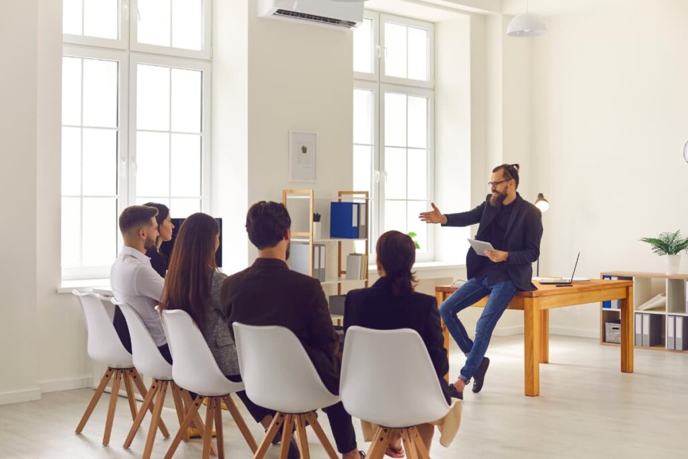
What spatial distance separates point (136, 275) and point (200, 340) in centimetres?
74

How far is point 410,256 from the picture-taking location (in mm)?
3139

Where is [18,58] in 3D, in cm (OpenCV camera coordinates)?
(-210, -110, 517)

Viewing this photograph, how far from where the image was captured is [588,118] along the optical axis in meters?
7.92

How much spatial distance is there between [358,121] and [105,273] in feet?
9.39

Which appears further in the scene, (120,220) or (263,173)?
(263,173)

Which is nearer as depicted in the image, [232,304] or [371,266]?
[232,304]

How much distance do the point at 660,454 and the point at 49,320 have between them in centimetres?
391

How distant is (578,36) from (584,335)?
297 centimetres

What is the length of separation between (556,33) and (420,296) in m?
5.84

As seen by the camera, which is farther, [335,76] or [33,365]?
[335,76]

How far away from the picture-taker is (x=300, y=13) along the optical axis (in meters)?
6.36

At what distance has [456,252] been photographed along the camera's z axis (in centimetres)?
818

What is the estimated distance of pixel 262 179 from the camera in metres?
6.37

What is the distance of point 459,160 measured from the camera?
817cm

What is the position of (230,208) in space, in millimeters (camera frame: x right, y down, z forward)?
(-908, -167, 6441)

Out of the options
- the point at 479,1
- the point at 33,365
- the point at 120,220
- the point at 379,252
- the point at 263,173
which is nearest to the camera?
the point at 379,252

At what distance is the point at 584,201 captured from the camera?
7.95 m

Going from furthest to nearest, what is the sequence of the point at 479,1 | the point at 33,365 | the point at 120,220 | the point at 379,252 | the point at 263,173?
the point at 479,1 → the point at 263,173 → the point at 33,365 → the point at 120,220 → the point at 379,252

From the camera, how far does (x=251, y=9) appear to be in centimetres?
626

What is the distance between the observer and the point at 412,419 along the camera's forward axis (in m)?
2.96

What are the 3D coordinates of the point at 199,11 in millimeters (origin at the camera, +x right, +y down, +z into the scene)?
(-1187, -1793, 6613)

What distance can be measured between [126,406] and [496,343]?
3.83 meters
